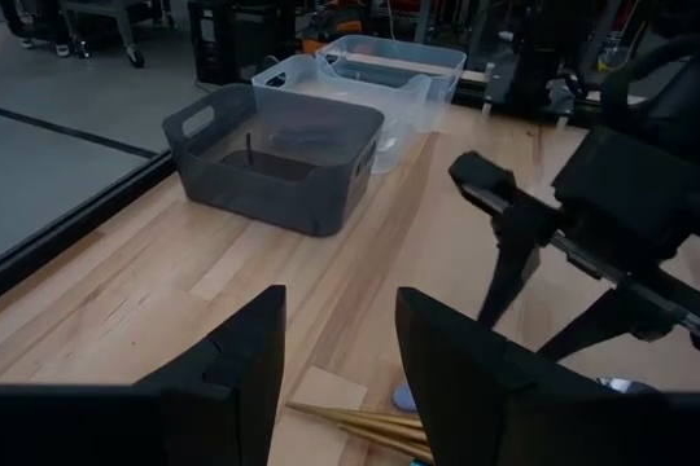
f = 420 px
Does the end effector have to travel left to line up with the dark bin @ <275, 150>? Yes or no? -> yes
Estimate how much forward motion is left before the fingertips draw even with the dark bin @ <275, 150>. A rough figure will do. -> 17 inches
